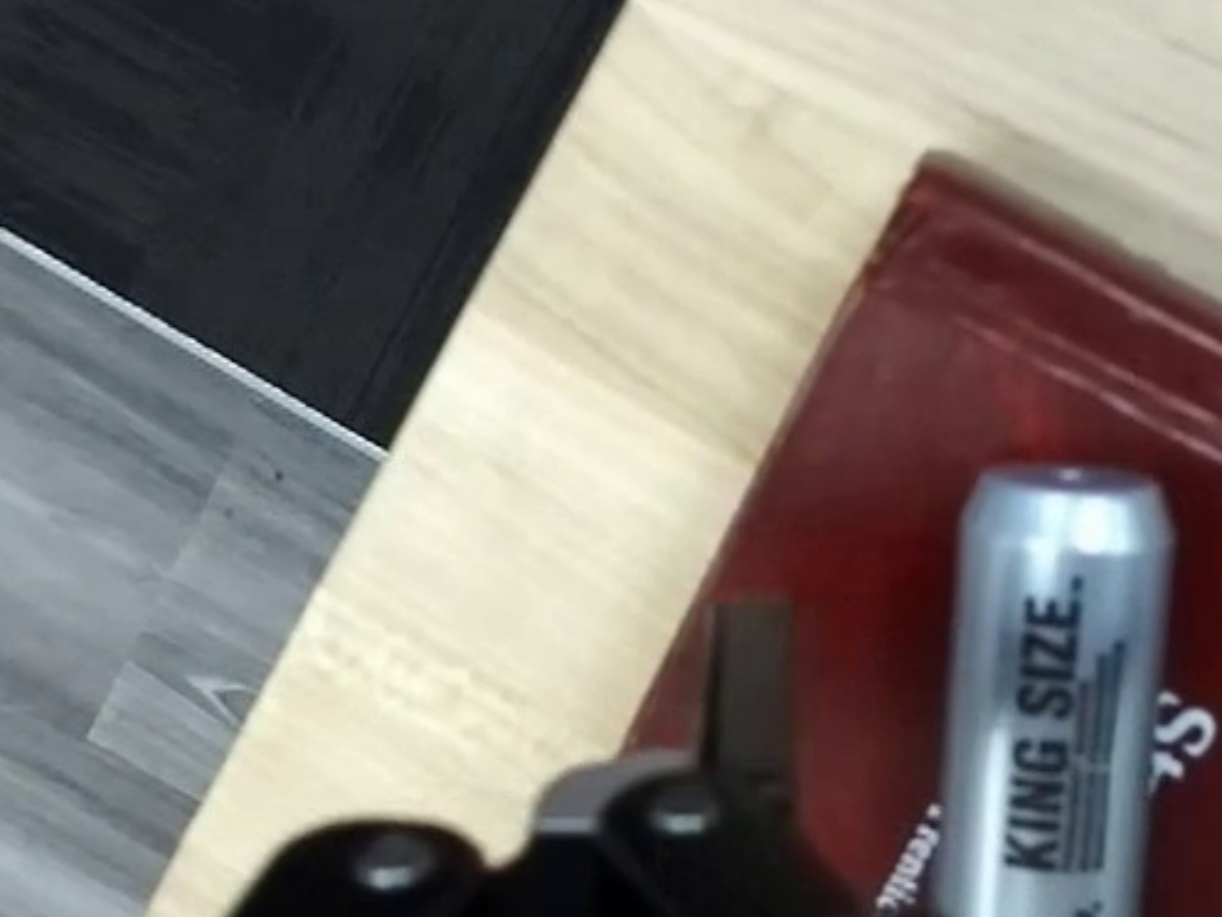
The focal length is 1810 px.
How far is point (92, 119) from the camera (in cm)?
109.4
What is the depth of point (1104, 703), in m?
0.18
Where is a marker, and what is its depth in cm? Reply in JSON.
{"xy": [1065, 526], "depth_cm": 17.7}
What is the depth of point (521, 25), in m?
1.06
